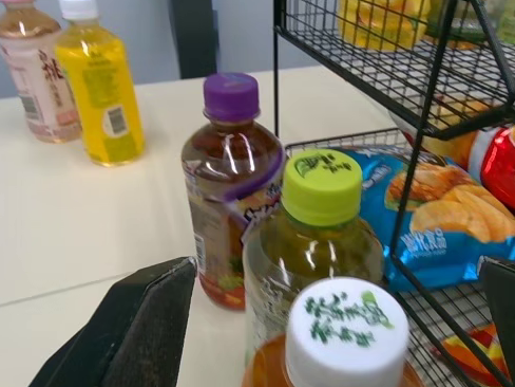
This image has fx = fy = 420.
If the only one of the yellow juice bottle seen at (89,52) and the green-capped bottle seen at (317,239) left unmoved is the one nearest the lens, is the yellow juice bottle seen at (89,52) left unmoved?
no
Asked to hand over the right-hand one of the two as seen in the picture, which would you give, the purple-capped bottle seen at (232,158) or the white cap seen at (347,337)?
the white cap
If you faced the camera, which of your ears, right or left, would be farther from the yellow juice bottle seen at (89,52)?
left
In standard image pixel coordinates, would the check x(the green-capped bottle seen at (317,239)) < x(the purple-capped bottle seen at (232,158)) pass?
no
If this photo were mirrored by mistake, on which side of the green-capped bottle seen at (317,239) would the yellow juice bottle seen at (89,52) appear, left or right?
right
